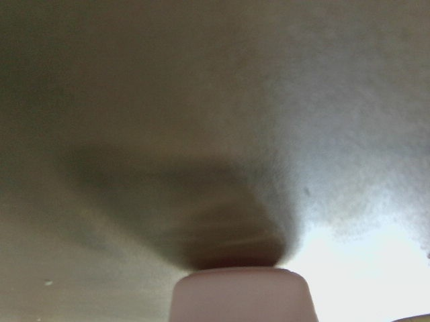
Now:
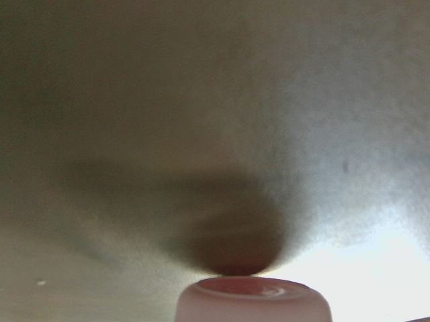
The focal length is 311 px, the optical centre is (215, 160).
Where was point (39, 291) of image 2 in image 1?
[44, 287]
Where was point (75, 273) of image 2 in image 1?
[79, 268]
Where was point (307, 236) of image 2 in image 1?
[303, 230]
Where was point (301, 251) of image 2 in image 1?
[298, 245]
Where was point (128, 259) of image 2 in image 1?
[130, 254]
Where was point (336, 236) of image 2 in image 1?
[332, 230]
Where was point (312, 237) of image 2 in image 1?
[308, 231]
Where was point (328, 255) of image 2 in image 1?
[325, 250]
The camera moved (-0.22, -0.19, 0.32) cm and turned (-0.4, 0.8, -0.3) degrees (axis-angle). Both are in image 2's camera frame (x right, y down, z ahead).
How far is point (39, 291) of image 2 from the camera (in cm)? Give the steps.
Same point in image 1: (44, 287)
Lens distortion: small
Corrected for the turn = (44, 287) rotated by (0.4, -0.8, 0.3) degrees = (38, 285)
Disparity in y = 285 - 291 = -6 px, too small to triangulate
Estimated depth ≈ 15.3 cm
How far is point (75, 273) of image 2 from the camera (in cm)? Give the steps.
Same point in image 1: (79, 268)
Lens distortion: small
Corrected for the turn = (79, 268) rotated by (0.4, -0.8, 0.3) degrees = (74, 266)
Disparity in y = 266 - 273 = -7 px, too small to triangulate
Estimated depth ≈ 12.8 cm
